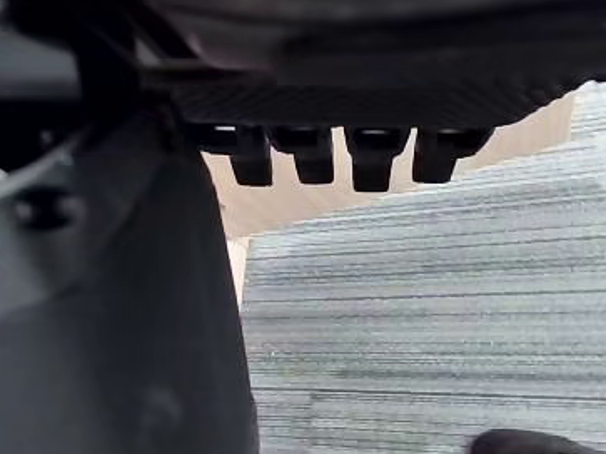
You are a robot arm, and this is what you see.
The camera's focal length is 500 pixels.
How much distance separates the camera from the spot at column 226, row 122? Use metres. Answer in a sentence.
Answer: The spot at column 226, row 122 is at a depth of 0.077m.
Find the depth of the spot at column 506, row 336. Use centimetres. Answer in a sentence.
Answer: In this image, the depth of the spot at column 506, row 336 is roughly 55.8cm.
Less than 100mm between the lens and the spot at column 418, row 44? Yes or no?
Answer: Yes
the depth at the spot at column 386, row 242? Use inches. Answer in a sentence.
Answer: The spot at column 386, row 242 has a depth from the camera of 25.7in.
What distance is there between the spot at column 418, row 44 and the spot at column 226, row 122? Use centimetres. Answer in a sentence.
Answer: In the real scene, the spot at column 418, row 44 and the spot at column 226, row 122 are separated by 3.4cm, point to point.
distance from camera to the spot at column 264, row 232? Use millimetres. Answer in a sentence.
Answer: The camera is separated from the spot at column 264, row 232 by 726mm.
